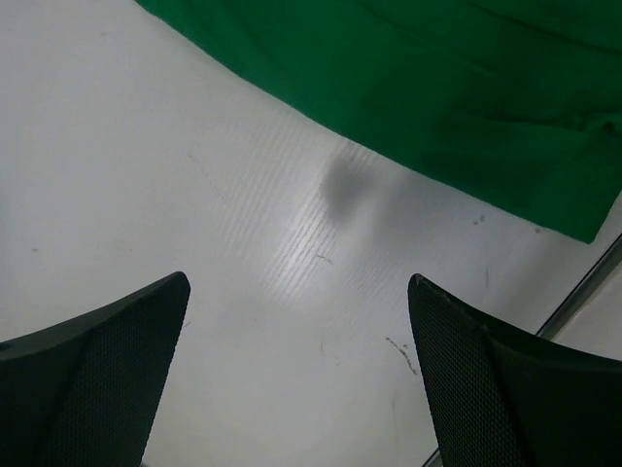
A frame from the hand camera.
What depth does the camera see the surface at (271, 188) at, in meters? 0.301m
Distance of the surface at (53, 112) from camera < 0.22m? No
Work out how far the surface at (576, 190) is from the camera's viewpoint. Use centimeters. 25.0cm
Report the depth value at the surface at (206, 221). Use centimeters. 32.0cm
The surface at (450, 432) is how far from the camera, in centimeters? 10.2cm
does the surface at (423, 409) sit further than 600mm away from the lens No
